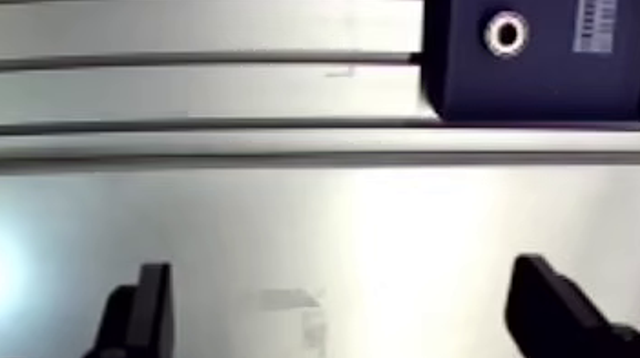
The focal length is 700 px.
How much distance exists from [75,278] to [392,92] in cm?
28.4

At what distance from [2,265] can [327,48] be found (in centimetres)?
30.1

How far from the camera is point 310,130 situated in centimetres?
51.9

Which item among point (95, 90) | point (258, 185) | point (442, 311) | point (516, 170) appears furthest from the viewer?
point (442, 311)

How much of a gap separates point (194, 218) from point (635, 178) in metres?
0.38

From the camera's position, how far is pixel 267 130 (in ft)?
1.68

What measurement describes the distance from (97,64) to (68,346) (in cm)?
24.4

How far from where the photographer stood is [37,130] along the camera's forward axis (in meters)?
0.48

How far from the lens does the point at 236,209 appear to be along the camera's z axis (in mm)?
523

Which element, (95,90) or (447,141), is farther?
(447,141)

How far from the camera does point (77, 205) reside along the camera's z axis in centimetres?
49.9

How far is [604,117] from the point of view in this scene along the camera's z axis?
542 mm

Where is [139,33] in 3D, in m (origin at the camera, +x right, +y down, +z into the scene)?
(-0.123, -0.101, 0.466)

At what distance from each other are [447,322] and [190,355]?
225 mm

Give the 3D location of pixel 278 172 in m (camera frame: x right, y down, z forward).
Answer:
(-0.031, -0.005, 0.516)

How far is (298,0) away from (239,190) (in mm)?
146

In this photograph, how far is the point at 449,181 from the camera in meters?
0.55

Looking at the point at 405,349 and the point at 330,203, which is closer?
the point at 330,203

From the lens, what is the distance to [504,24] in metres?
0.49

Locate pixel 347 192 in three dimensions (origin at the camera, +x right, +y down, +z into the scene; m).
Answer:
(0.021, 0.010, 0.534)

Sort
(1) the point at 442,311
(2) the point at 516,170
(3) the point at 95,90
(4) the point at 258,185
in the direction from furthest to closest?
(1) the point at 442,311
(2) the point at 516,170
(4) the point at 258,185
(3) the point at 95,90

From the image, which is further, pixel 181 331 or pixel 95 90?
pixel 181 331

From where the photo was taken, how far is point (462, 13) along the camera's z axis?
0.49m
